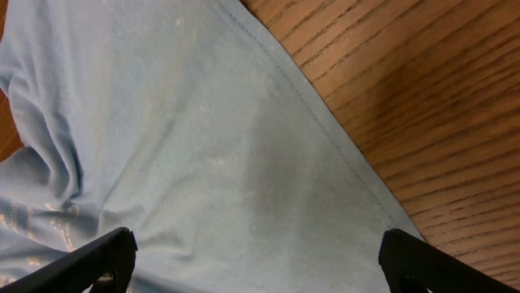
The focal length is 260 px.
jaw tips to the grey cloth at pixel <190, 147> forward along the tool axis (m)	0.104
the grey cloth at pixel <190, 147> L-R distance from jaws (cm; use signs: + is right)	-5.0
